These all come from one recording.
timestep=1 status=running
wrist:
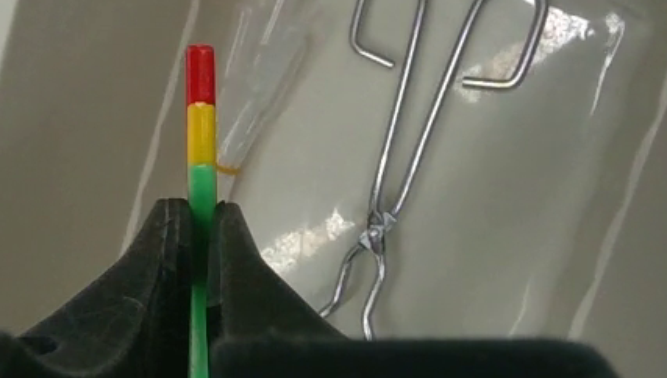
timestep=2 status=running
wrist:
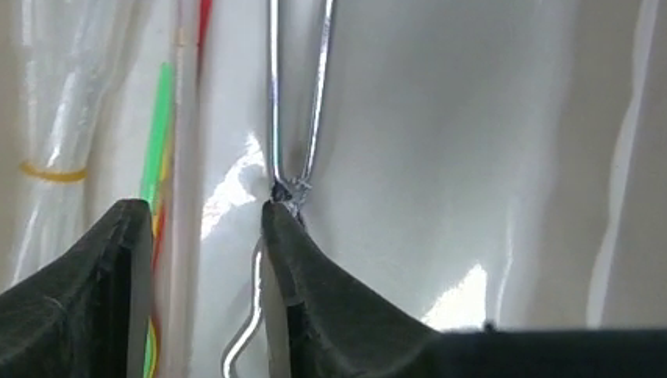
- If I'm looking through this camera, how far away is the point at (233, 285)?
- approx. 22.4 centimeters
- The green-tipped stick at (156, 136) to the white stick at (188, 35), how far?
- approx. 3.4 centimeters
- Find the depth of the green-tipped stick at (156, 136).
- approx. 21.0 centimeters
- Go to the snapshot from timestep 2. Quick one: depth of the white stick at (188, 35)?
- approx. 20.1 centimeters
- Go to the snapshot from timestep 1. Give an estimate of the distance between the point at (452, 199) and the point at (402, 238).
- approx. 2.7 centimeters
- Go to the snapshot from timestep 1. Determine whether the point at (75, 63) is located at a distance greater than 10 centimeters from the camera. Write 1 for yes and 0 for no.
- 1
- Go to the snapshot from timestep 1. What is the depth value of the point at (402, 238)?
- approx. 30.7 centimeters
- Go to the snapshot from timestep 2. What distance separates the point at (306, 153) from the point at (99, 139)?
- approx. 6.7 centimeters
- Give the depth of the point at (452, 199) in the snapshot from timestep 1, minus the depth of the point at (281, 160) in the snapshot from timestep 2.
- 9.0 centimeters
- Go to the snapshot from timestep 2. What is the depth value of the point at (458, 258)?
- approx. 21.7 centimeters
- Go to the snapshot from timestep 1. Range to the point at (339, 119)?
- approx. 30.7 centimeters
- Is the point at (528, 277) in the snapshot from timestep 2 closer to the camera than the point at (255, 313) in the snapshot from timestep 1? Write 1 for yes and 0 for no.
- 0
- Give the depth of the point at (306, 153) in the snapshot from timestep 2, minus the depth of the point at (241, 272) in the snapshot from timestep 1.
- 10.7 centimeters
